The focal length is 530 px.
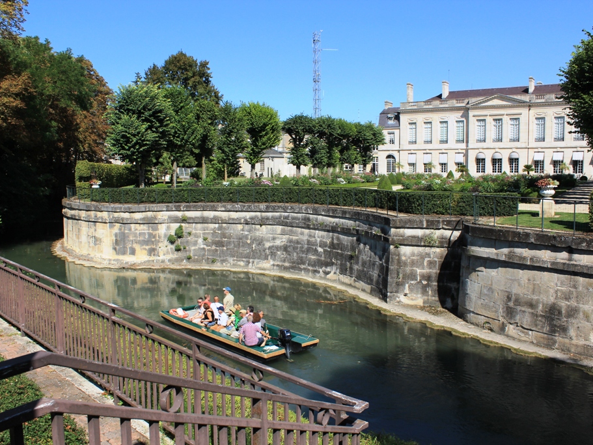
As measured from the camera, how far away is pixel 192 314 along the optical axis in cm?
1617

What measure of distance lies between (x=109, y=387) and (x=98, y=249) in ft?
70.8

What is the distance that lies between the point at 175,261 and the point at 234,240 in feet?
10.2

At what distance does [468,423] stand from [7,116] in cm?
2235

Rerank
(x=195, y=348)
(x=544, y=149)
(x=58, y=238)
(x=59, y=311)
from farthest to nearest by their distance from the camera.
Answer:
(x=544, y=149)
(x=58, y=238)
(x=59, y=311)
(x=195, y=348)

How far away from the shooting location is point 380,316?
17.0m

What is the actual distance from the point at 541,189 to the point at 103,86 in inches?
1720

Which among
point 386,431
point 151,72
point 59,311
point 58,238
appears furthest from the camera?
point 151,72

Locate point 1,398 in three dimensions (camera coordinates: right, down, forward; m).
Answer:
(-2.95, 1.76, 5.19)

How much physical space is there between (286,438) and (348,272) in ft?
55.2

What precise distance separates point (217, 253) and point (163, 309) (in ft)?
25.5

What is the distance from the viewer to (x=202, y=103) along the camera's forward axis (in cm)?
3960

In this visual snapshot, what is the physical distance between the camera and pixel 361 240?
67.2 ft

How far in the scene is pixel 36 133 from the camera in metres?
28.4

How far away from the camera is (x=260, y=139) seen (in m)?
37.6

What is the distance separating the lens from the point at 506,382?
1189 centimetres

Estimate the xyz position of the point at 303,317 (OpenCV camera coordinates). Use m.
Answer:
(0.23, 3.07, 17.03)

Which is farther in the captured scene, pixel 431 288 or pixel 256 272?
pixel 256 272

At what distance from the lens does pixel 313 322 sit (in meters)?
16.5

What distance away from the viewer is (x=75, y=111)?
3658 centimetres

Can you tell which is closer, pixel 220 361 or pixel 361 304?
pixel 220 361

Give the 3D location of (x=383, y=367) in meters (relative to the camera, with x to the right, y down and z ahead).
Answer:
(2.09, 3.52, 12.84)
